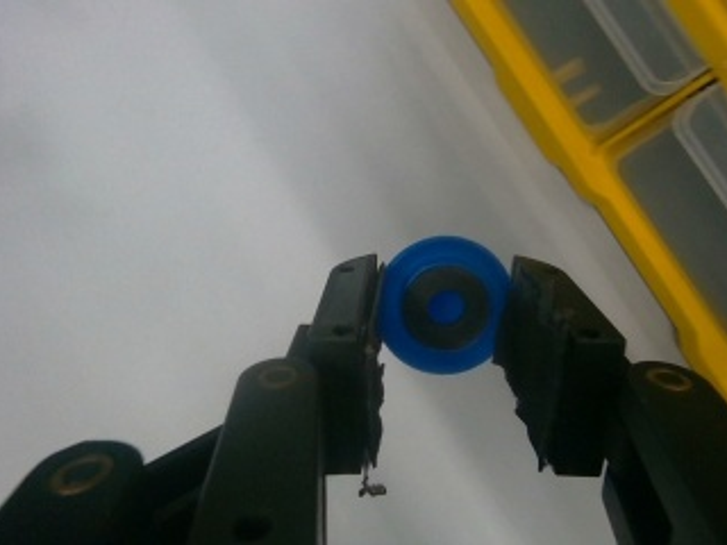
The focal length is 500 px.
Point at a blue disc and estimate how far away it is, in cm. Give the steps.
Position in the image: (446, 278)
Edges: (383, 292), (501, 316)
Size in pixels = sqrt((501 - 383)^2 + (316 - 292)^2) = 120 px
Real size ≈ 2.1 cm
Distance from the camera = focal length * real size / size in pixels = 500 * 2.1 / 120 = 8.8 cm
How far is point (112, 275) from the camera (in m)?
0.239
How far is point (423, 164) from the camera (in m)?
0.254
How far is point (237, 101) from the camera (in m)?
0.250
